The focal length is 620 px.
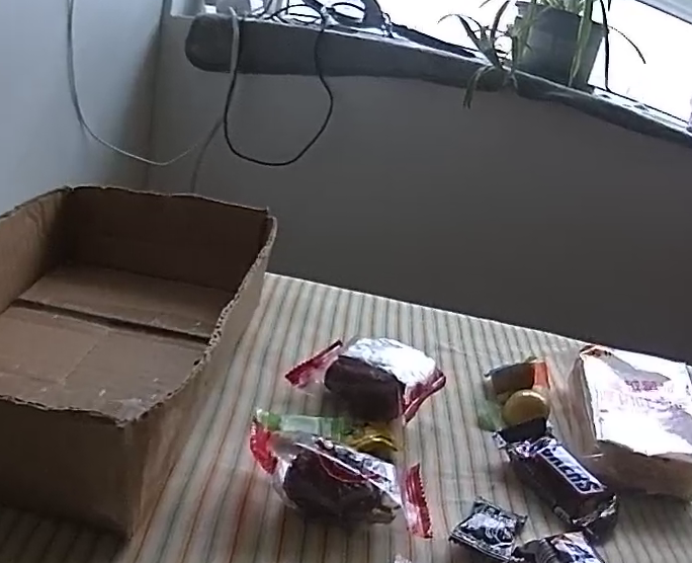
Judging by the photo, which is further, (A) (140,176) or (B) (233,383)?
(A) (140,176)

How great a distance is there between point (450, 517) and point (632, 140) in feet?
2.32

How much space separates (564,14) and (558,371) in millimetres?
564

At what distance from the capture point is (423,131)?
0.81m

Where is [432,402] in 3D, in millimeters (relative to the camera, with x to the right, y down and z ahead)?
(52, 71, 365)

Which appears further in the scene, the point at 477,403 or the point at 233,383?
the point at 477,403

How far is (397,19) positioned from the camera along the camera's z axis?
1446 mm

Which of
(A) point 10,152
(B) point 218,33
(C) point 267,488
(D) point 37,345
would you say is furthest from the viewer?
(B) point 218,33

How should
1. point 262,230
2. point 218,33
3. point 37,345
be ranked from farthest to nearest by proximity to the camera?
point 218,33
point 262,230
point 37,345

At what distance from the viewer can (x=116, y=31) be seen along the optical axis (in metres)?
0.64

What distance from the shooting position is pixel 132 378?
321mm

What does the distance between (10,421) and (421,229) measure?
709 millimetres

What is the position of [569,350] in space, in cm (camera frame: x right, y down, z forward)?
(17.8, 5.0, 47.3)

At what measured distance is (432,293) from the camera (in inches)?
34.91

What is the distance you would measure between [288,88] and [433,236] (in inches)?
11.02

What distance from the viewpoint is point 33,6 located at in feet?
1.49

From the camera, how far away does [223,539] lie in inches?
9.14

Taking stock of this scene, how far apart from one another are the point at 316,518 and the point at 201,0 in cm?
86.6

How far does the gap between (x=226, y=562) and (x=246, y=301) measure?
0.15m

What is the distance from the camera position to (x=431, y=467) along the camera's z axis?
0.31 metres

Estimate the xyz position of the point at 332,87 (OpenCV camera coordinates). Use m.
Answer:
(-0.015, -0.259, 0.802)

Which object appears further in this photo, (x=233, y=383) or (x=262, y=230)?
(x=262, y=230)

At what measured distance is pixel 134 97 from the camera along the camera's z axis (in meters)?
0.74
